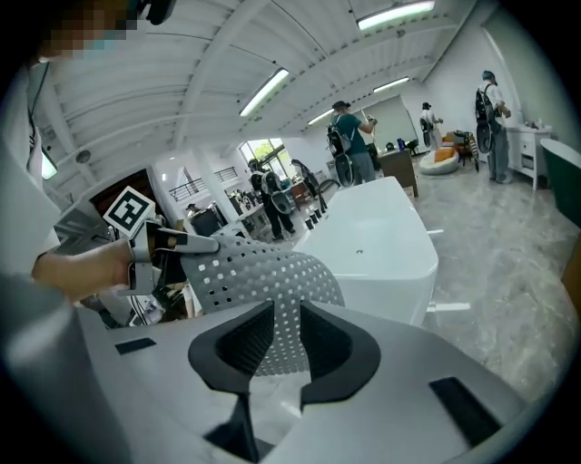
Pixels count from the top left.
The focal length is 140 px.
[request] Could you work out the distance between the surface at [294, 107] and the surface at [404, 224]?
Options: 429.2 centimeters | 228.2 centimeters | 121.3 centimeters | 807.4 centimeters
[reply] 429.2 centimeters
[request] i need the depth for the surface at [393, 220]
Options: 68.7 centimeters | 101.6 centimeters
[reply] 68.7 centimeters
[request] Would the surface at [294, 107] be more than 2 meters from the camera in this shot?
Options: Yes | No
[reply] Yes
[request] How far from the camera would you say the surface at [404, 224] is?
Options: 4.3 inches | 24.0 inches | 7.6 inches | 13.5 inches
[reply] 24.0 inches
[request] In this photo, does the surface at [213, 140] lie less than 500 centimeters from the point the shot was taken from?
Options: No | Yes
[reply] Yes
